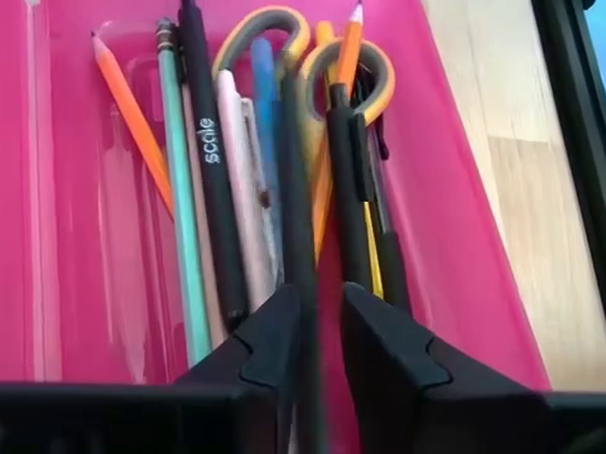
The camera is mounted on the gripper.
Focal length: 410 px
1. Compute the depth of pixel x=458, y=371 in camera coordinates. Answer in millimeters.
63mm
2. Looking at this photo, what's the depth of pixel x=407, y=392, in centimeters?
6.3cm
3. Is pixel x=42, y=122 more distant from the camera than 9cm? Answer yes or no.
yes
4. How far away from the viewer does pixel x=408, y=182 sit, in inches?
7.0in
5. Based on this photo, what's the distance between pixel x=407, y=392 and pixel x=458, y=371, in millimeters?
8mm
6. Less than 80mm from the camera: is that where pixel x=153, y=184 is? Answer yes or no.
no
